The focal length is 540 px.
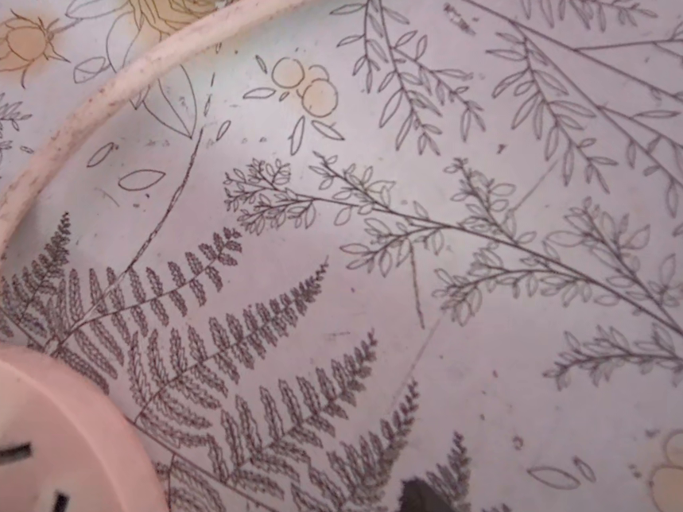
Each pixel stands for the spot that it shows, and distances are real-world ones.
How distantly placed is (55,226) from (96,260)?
0.048 feet

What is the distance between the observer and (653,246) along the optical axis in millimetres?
137

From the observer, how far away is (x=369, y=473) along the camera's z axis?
0.125 meters

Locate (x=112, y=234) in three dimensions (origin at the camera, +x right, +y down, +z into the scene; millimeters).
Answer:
(-58, -5, 127)

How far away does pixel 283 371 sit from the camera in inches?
4.99

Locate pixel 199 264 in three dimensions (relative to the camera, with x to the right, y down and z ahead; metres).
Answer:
(-0.035, 0.002, 0.128)

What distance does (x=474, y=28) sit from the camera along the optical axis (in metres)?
0.142

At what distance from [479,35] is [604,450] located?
0.090 metres

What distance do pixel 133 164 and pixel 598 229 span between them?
0.356ft

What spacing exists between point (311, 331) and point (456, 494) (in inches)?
1.66

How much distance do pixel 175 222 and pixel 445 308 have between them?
0.215ft

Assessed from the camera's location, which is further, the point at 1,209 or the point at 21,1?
the point at 21,1

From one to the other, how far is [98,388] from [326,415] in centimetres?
5.3

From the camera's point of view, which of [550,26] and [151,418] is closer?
[151,418]

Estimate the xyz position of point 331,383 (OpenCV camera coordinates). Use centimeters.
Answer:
(-0.4, 2.7, 12.7)

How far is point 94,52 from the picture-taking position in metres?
0.134

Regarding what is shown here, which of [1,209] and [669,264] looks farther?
[669,264]

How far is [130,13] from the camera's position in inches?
5.35

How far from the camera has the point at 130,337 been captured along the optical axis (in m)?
0.124

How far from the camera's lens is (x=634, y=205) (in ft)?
0.454

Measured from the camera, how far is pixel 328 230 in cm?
13.2
